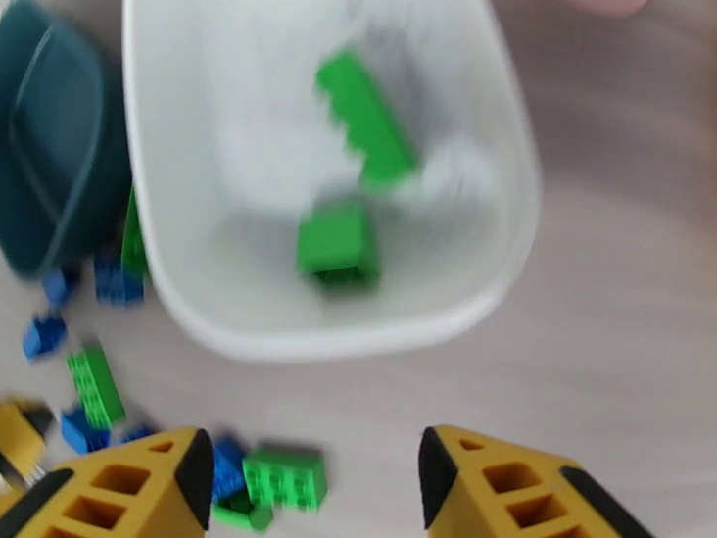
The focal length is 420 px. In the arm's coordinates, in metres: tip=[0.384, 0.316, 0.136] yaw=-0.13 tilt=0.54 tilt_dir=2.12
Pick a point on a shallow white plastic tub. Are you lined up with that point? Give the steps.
Shallow white plastic tub: pixel (326, 346)
Spot straight below the gripper: (414, 326)
Gap right in the picture ~ -0.022 m
Gap up in the picture ~ 0.007 m (measured parallel to the ground, though from here the point appears below the landing spot)
Picture right, in the arm's axes = (cos(yaw), sin(yaw)) = (cos(-0.13), sin(-0.13)) = (0.992, -0.130)
Picture up, in the arm's axes = (-sin(yaw), cos(yaw)) = (0.130, 0.992)
Move = gap right * picture right + gap up * picture up = -0.022 * (0.992, -0.130) + 0.007 * (0.130, 0.992) = (-0.021, 0.010) m
Goal = tip + move = (0.384, 0.316) + (-0.021, 0.010) = (0.363, 0.326) m
Length of the move = sqrt((-0.021)**2 + 0.010**2) = 0.023 m
Lined up (within 0.02 m)? 0.023 >= 0.02, so no
